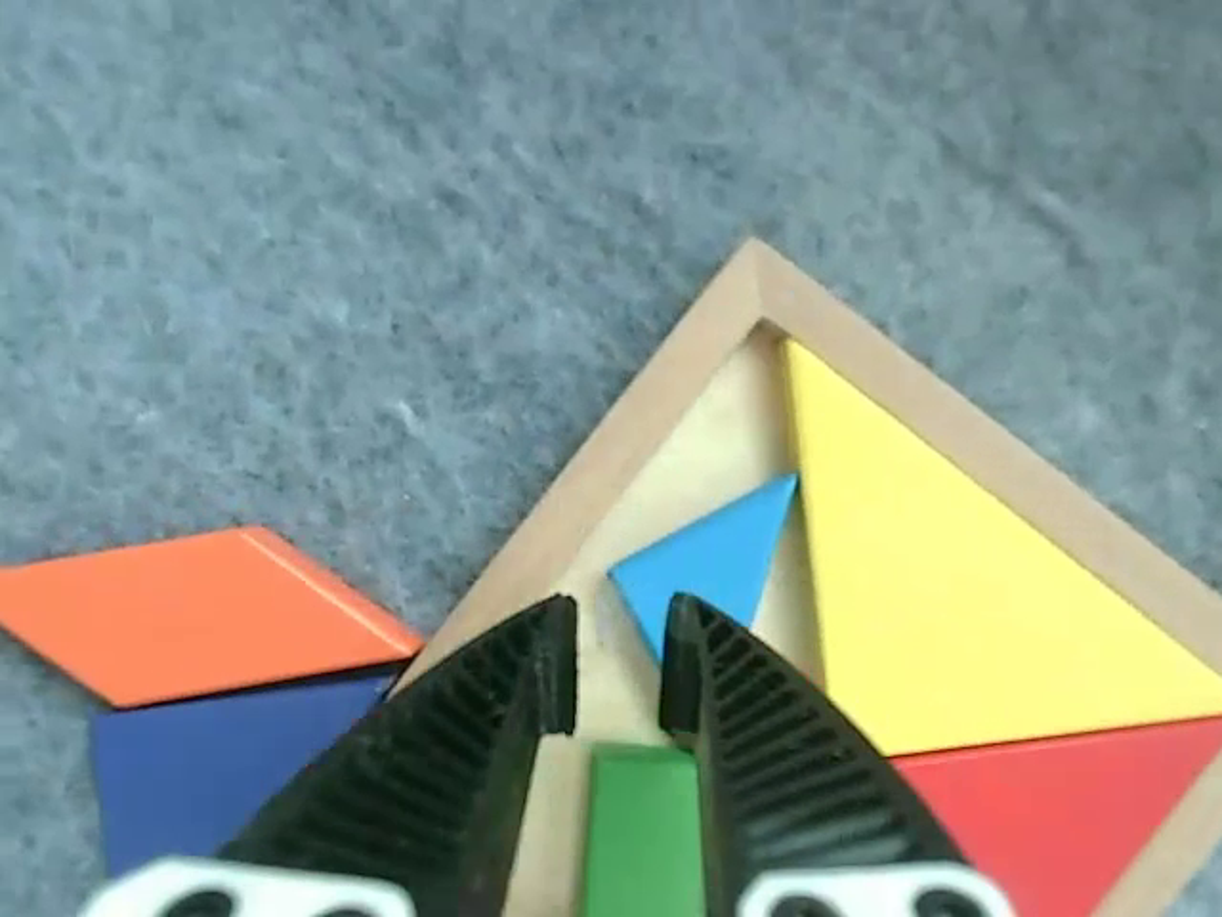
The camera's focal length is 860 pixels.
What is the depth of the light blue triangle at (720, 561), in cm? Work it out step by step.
Actual size ≈ 1.9 cm
Opposite edges: (698, 521), (753, 623)
Size in the image = √((753 − 698)² + (623 − 521)²) = 116 px
Distance = focal length × actual size ÷ size in the image = 860 × 1.9 ÷ 116 = 14.1 cm
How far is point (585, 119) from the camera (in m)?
0.147
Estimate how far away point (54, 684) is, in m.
0.146
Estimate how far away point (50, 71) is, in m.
0.146
